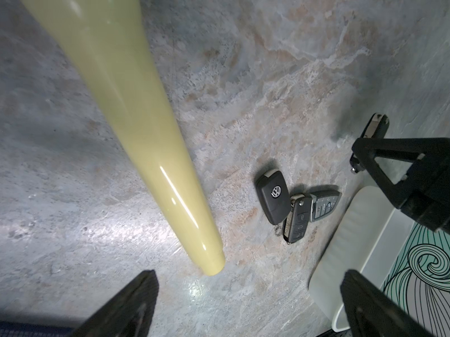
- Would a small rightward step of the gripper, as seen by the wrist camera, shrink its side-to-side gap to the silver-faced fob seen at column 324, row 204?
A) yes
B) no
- A) yes
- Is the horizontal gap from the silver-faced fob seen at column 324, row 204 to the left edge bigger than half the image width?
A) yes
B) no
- A) yes
